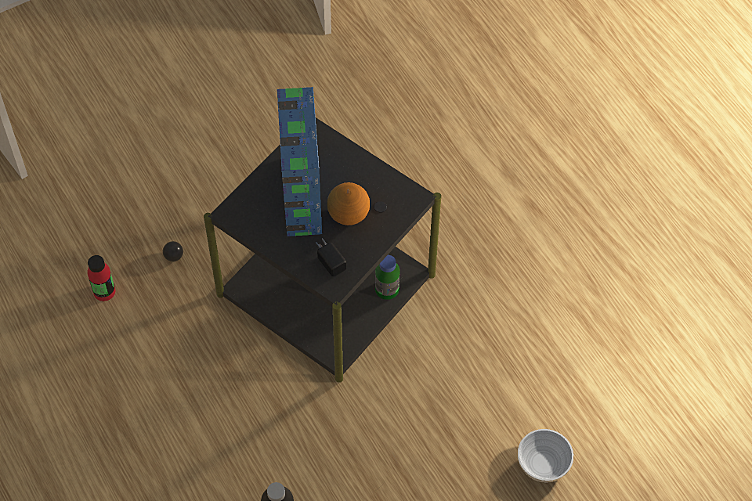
Point column 421, row 277: more than 1 m from the lens or not?
a) No
b) Yes
=> b
What depth does the camera see the box @ column 299, row 161 at?
a) 5.26 m
b) 2.52 m
=> b
Depth reading at the plug @ column 331, row 258?
a) 2.62 m
b) 3.93 m
=> a
In this picture, how far from the camera is the bottle @ column 100, row 279?
a) 2.86 m
b) 0.32 m
c) 0.66 m
d) 1.38 m
=> a
Determine whether point column 101, row 236 is located at a distance greater than 4 m from the camera.
a) Yes
b) No
=> b
What distance separates point column 382, row 154 from the camera?
a) 3.11 m
b) 2.06 m
=> a
